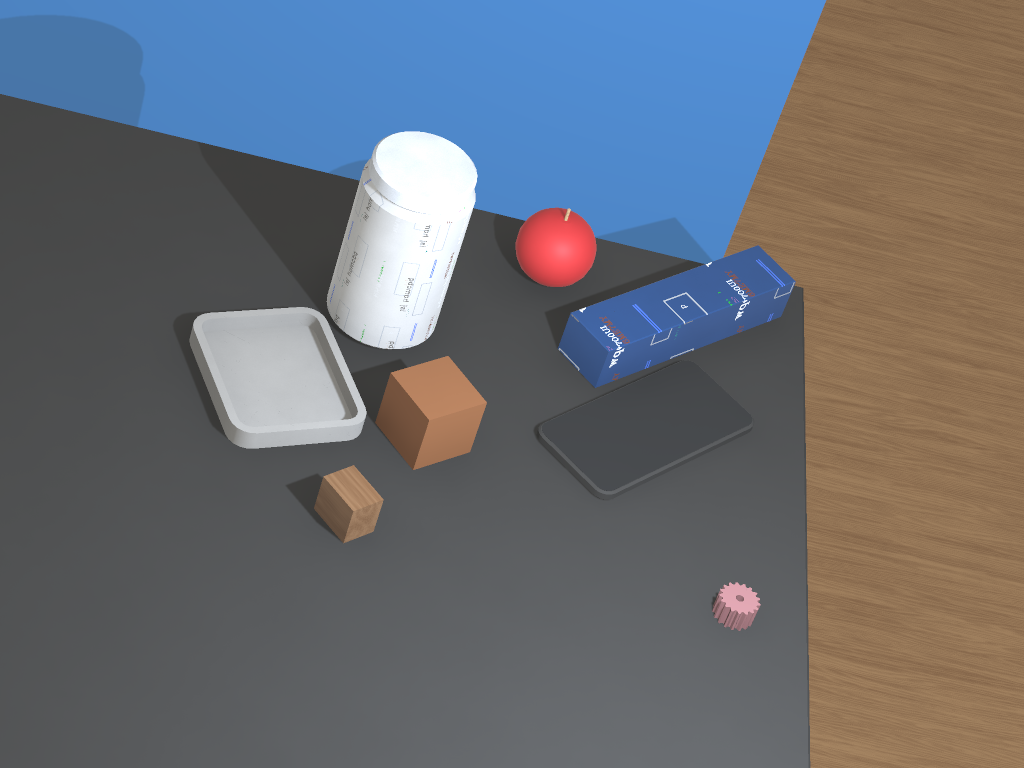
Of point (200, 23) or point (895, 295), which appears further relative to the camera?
point (895, 295)

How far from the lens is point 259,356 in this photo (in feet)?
6.734

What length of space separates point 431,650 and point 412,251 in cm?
29.3

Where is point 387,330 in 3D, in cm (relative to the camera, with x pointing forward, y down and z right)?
(207.5, -3.8, -8.8)

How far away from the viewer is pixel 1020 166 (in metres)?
4.080

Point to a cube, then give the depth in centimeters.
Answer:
(430, 412), 198.7 centimeters

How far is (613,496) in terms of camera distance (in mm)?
2040

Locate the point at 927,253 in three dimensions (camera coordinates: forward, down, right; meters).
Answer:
(3.881, -0.173, 0.550)

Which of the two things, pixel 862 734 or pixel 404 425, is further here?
pixel 862 734

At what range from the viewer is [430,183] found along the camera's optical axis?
6.596ft

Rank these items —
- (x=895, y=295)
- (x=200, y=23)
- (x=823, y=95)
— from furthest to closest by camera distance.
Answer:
(x=823, y=95)
(x=895, y=295)
(x=200, y=23)

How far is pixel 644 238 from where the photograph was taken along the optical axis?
2.682 meters

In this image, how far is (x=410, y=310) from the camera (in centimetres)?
206.5

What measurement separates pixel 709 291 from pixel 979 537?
1413mm

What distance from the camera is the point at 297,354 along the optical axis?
2064mm

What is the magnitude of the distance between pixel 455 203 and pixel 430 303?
93 mm

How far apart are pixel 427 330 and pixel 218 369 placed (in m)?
0.159

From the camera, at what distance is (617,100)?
2.579 meters

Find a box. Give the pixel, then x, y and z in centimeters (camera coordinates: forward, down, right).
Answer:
(675, 315), at (214.4, -5.0, 11.9)
